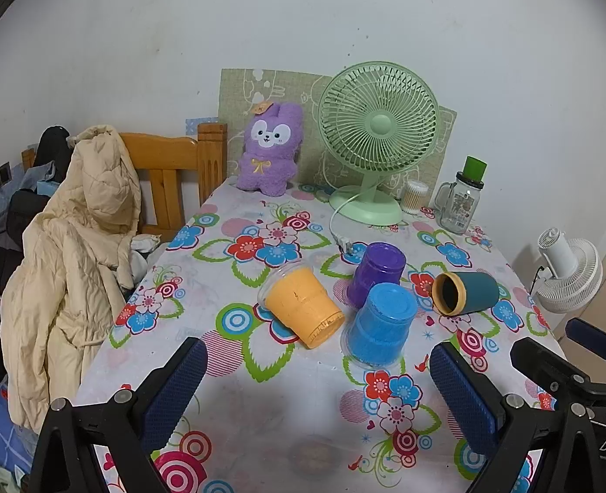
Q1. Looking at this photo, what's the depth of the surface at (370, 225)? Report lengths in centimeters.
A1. 54.8 centimeters.

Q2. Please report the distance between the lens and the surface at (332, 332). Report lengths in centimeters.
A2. 30.2 centimeters.

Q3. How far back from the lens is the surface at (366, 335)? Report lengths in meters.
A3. 0.257 meters.

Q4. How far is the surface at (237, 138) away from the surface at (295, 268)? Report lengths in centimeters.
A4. 49.0 centimeters.

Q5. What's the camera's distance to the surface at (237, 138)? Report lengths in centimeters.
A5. 64.2 centimeters.

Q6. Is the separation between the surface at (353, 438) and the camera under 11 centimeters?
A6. No.

